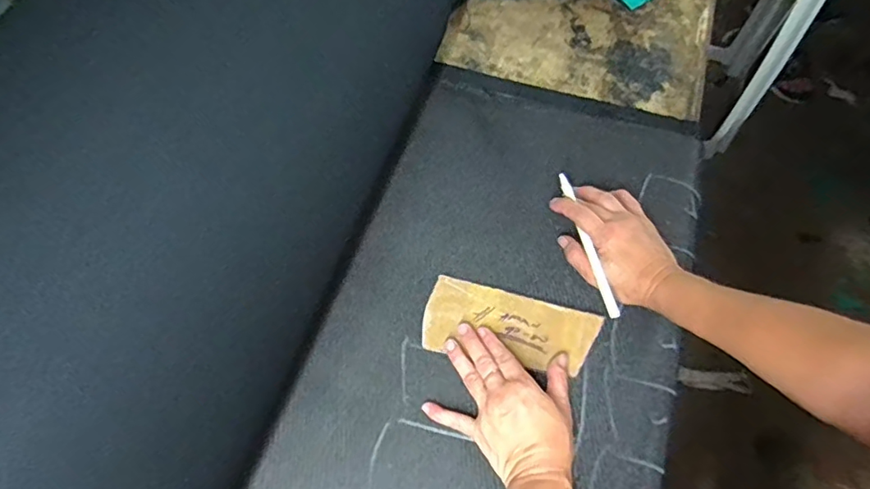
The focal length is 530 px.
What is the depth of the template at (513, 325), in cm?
51.3
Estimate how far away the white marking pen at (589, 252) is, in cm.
52.3
